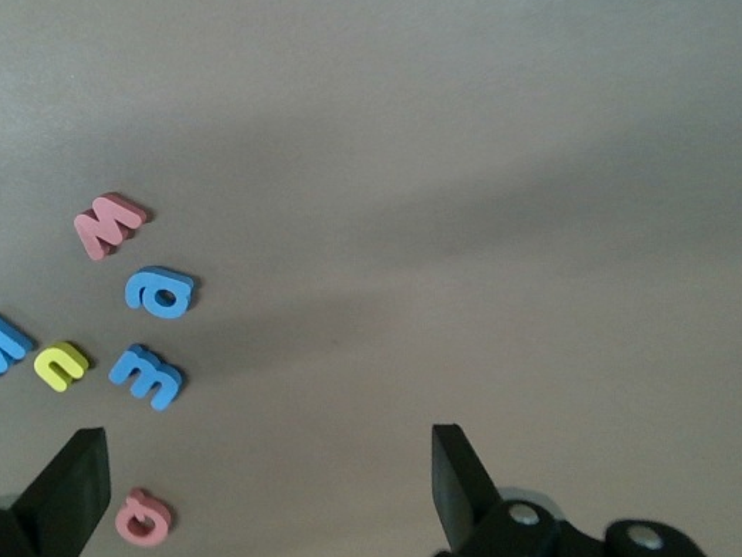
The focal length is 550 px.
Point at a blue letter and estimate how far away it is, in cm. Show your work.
Position in the image: (138, 358)
Edge pixels: (119, 359), (175, 396)
Apparent size = √((175 - 119)² + (396 - 359)²) = 67 px
True size ≈ 3.6 cm
Distance from the camera = focal length · true size / apparent size = 550 · 3.6 / 67 = 29.6 cm
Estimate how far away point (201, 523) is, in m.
0.341
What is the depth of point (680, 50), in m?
0.241
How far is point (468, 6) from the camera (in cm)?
24.0
